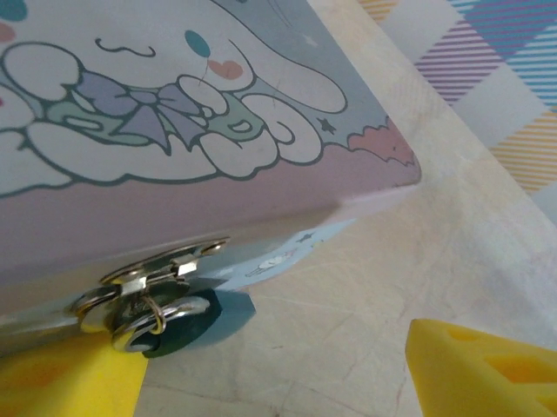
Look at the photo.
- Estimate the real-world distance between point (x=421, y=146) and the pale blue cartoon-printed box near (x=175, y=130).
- approximately 0.322 m
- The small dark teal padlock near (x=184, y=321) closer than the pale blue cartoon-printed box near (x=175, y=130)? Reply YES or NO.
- NO
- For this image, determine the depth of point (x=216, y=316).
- approximately 0.081 m
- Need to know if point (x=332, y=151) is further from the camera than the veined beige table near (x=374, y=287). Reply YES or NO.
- NO
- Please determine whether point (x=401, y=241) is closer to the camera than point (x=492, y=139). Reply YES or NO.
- YES
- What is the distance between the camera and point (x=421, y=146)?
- approximately 0.330 m
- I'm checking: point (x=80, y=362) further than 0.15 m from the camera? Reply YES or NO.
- NO
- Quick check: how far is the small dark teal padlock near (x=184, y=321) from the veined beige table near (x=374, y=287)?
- approximately 0.129 m
